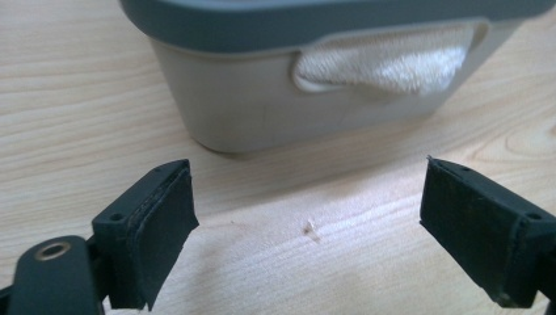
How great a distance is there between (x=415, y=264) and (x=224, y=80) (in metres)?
0.12

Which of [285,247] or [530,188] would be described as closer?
[285,247]

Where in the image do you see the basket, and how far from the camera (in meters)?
[249,104], 0.118 meters

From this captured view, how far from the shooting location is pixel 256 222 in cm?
14.0

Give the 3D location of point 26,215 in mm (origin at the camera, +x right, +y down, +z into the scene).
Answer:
(-117, 27, 131)

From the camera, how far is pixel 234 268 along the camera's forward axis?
0.13 meters

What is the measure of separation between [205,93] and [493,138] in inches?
7.24

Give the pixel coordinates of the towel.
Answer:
[394,64]

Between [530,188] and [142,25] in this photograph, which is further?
[530,188]

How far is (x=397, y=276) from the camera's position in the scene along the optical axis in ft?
0.43

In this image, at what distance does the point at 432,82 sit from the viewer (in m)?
0.11

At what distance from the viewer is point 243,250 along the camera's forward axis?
13.2 cm

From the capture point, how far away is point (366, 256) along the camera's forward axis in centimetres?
13.6

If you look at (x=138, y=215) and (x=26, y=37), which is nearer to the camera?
(x=138, y=215)

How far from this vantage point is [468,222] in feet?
0.25

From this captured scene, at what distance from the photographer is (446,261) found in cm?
13.8

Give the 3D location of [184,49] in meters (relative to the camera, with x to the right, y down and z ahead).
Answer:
(-0.029, -0.033, 0.087)

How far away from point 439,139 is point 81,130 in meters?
0.21

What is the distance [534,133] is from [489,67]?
64 millimetres
